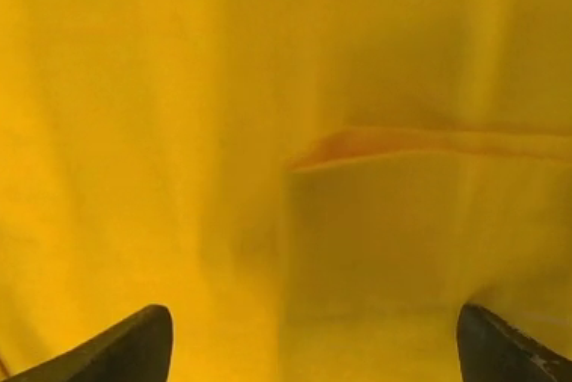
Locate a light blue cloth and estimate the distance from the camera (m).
I don't see a light blue cloth.
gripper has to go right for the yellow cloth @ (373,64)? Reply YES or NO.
YES.
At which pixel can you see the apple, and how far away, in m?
No apple in view, so I can't say.
